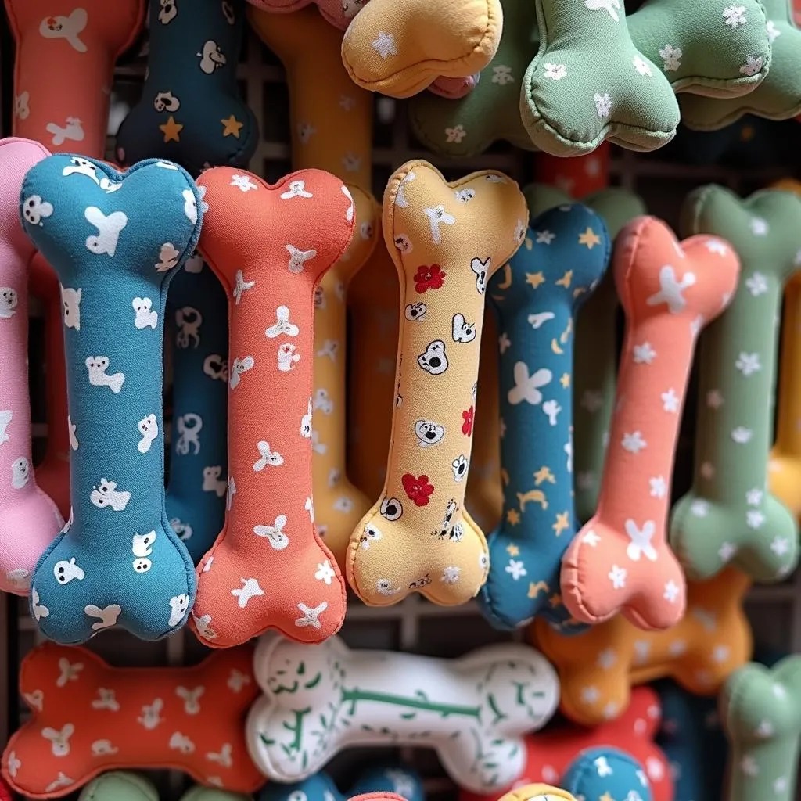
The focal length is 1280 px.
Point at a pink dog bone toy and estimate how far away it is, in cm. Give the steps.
Pixel: (648, 425)
Edge pixels: (612, 614), (667, 227)
Apparent span = sqrt((667 - 612)**2 + (614 - 227)**2) = 391 px
Real span ~ 16.2 cm
Distance from the camera = focal length * real span / apparent span = 1280 * 16.2 / 391 = 53.0 cm
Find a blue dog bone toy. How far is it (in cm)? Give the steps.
Pixel: (112, 391)
Edge pixels: (108, 167), (116, 623)
Apparent span = sqrt((116 - 108)**2 + (623 - 167)**2) = 456 px
Real span ~ 16.4 cm
Distance from the camera = focal length * real span / apparent span = 1280 * 16.4 / 456 = 46.0 cm
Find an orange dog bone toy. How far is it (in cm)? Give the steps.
Pixel: (272, 403)
Edge pixels: (256, 635), (285, 178)
Apparent span = sqrt((285 - 256)**2 + (635 - 178)**2) = 458 px
Real span ~ 17.1 cm
Distance from the camera = focal length * real span / apparent span = 1280 * 17.1 / 458 = 47.8 cm
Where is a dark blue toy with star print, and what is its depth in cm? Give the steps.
Pixel: (540, 411)
Edge pixels: (521, 623), (559, 206)
Apparent span = sqrt((559 - 521)**2 + (623 - 206)**2) = 419 px
Real span ~ 17.0 cm
Distance from the camera = focal length * real span / apparent span = 1280 * 17.0 / 419 = 51.9 cm
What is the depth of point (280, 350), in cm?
47.6
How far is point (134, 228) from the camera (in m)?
0.454
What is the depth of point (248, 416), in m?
0.479
